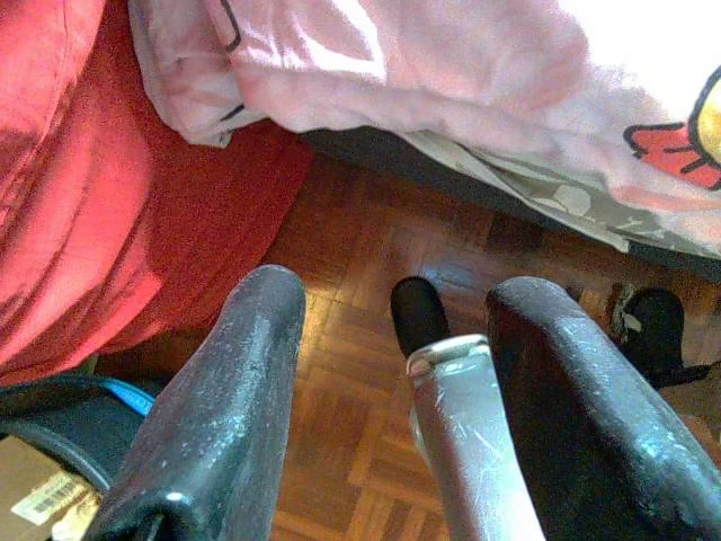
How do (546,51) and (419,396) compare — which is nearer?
(546,51)

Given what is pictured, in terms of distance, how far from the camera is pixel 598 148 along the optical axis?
0.249 metres

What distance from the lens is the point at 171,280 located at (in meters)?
0.463

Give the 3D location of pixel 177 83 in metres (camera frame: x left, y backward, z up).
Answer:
(0.131, -0.329, 0.132)

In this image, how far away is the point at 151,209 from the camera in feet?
1.311

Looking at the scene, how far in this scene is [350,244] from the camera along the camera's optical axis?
674mm

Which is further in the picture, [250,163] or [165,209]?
[250,163]

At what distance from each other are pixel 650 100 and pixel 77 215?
1.163ft

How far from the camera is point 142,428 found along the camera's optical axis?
2.36 inches

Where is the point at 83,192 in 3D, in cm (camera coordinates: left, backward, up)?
(19.4, -32.2, 5.3)

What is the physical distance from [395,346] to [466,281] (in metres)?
0.140

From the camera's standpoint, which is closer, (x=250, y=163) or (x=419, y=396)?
(x=419, y=396)

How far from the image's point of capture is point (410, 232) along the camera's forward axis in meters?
0.666

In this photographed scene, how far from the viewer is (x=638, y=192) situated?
10.48 inches

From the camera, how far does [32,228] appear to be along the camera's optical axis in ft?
0.927

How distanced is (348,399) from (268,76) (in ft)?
1.702

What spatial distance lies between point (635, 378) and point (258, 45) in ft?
0.807

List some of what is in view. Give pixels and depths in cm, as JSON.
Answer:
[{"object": "wooden parquet floor", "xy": [361, 282], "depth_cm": 67.5}]
